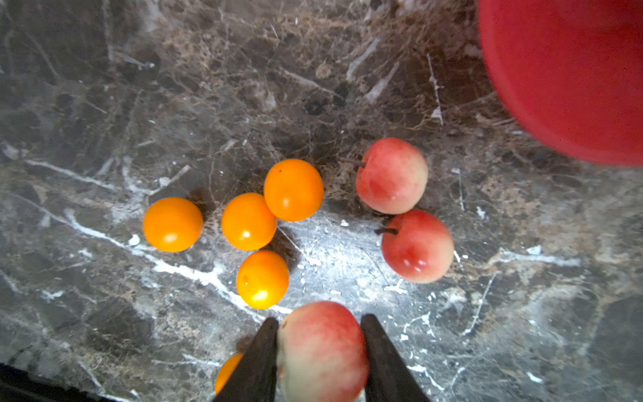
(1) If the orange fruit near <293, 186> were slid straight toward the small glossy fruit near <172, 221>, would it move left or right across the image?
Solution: left
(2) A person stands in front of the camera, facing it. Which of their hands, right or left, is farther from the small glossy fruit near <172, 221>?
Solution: left
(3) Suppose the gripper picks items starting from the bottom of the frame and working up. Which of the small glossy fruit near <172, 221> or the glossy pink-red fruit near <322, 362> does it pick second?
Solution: the small glossy fruit
